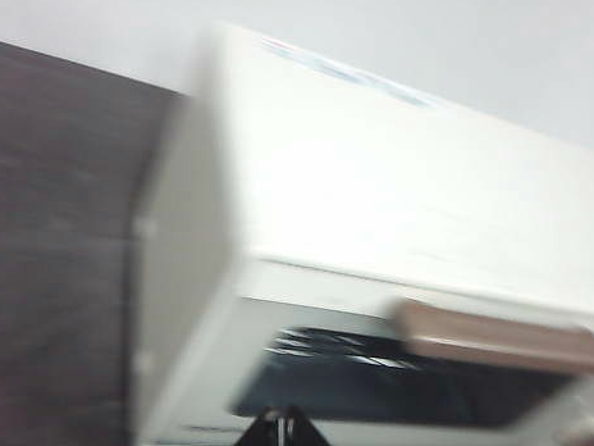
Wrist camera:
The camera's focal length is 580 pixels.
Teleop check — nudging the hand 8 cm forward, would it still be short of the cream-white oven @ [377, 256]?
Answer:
yes
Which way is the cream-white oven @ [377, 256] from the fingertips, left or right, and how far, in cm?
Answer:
right: 4.2 cm
